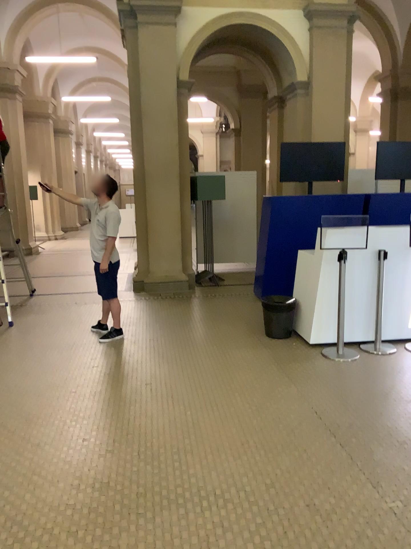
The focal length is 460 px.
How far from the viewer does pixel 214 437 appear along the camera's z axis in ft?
9.38

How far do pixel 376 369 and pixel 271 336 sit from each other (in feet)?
3.65

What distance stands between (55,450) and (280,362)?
2.09 m

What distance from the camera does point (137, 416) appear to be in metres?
3.15

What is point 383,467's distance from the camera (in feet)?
8.28

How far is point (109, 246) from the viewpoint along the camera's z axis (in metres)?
4.68

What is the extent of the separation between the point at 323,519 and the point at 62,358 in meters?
2.90

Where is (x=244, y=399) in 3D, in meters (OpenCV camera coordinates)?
(0.28, 0.94, 3.39)

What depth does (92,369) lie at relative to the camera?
4016 millimetres

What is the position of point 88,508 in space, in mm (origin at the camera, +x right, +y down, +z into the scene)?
(-583, 1155, 2238)

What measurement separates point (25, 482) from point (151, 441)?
2.43 feet

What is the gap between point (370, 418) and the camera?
3.06 meters

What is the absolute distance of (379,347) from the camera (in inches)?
173

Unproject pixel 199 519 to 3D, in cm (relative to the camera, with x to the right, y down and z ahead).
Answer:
(-3, 116, 215)

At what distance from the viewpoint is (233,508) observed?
7.27 ft

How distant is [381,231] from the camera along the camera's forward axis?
4.34 meters

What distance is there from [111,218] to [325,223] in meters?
2.09

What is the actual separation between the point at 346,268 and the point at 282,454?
2083 mm
